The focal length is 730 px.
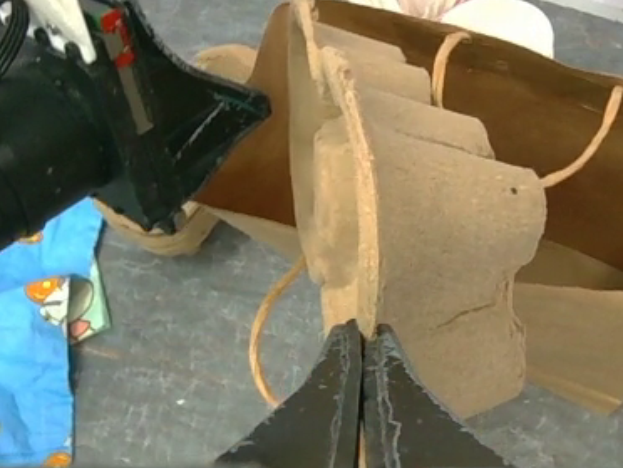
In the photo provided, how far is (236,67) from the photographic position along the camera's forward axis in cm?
72.5

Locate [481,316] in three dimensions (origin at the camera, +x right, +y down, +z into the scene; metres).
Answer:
(0.041, 0.020, 0.171)

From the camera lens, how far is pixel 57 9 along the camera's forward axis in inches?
9.63

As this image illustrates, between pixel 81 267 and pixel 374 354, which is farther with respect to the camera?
pixel 81 267

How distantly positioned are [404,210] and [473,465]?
7.7 centimetres

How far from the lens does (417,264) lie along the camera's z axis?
151mm

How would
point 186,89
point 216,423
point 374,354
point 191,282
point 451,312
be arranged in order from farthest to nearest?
1. point 191,282
2. point 216,423
3. point 186,89
4. point 451,312
5. point 374,354

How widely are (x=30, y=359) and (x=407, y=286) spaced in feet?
1.936

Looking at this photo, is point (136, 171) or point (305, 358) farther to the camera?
point (305, 358)

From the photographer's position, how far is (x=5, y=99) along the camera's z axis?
10.51 inches

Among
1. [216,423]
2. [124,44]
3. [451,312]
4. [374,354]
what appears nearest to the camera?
[374,354]

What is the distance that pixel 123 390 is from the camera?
2.166ft

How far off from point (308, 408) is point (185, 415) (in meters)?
0.563

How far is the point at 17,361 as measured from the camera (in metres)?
0.667

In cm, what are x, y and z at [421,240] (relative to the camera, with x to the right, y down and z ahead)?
(2.3, 0.1, 15.0)

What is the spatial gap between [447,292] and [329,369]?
5.5 centimetres

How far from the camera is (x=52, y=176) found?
27.3cm

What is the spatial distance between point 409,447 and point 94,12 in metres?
0.216

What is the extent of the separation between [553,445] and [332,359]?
0.487 m

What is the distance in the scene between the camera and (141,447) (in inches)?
24.76

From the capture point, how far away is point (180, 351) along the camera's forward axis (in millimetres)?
664

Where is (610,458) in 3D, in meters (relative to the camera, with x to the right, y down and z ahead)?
(0.230, 0.172, 0.531)
